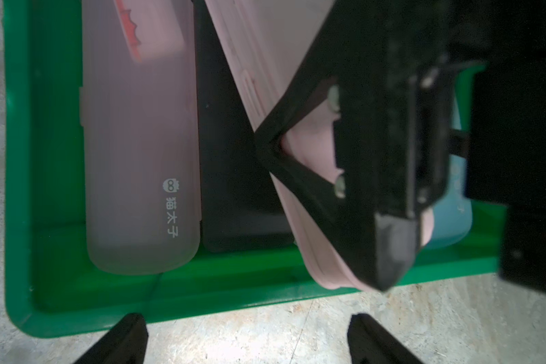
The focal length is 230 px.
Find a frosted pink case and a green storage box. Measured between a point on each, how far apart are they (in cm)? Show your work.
Frosted pink case: at (139, 145), depth ≈ 15.9 cm
Green storage box: at (172, 305), depth ≈ 12.2 cm
Difference across the image ≈ 9.3 cm
Depth difference = 15.9 - 12.2 = 3.7 cm
Total distance = sqrt(difference across the image^2 + depth difference^2) = sqrt(9.3^2 + 3.7^2) = 10.0 cm
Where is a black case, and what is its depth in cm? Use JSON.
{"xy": [232, 181], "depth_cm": 16.5}
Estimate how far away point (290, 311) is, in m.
0.197
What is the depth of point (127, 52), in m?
0.161
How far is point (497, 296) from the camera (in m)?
0.243
